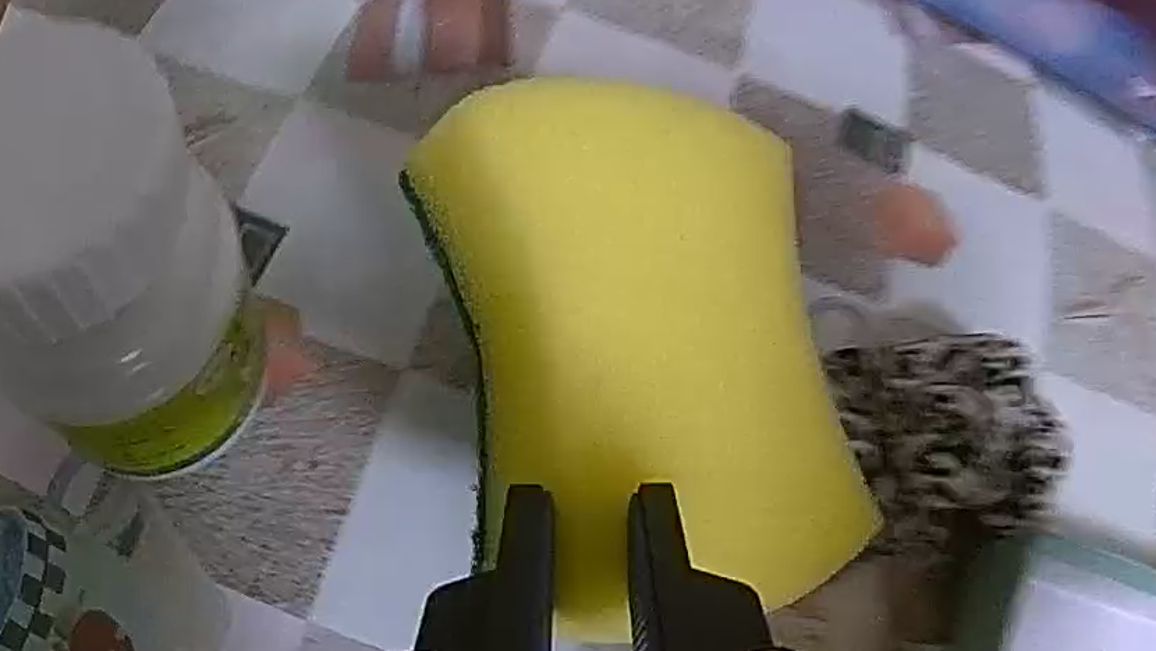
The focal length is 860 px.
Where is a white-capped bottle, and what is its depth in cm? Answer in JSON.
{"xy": [68, 227], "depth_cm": 10.4}
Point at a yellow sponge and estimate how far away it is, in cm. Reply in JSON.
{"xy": [653, 311], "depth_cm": 13.1}
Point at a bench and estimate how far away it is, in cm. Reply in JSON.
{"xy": [695, 4], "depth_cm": 28.5}
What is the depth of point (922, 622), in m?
0.206
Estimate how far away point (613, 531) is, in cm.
11.8
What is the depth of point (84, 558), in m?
0.173
